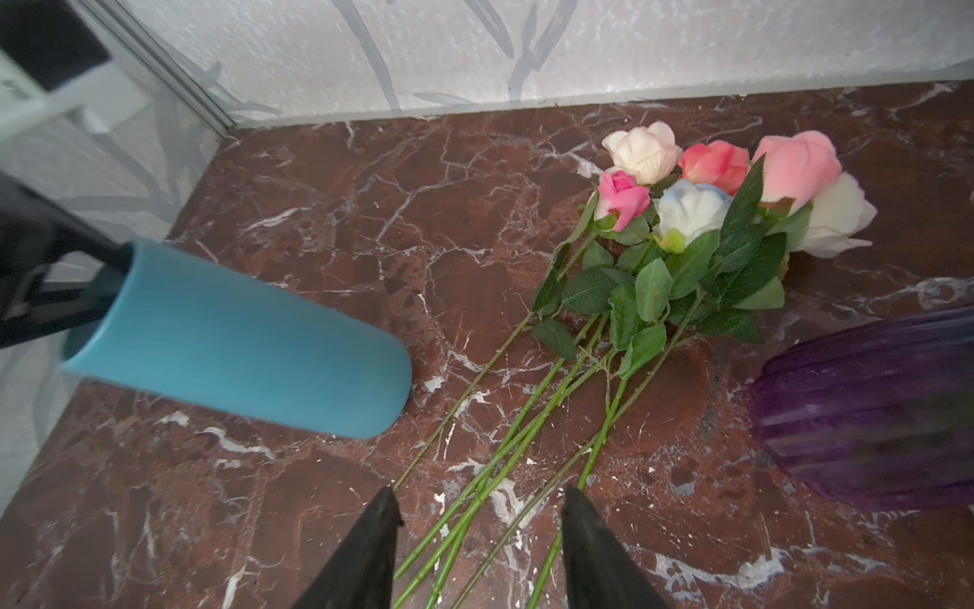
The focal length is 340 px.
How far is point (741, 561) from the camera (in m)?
0.248
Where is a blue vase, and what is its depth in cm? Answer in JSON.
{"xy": [204, 337], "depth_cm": 19.3}
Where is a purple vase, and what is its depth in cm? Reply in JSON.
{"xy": [864, 400], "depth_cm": 18.8}
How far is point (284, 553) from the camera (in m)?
0.333
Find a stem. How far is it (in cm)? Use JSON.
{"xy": [610, 419], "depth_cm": 29.3}
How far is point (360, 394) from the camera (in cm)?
28.4
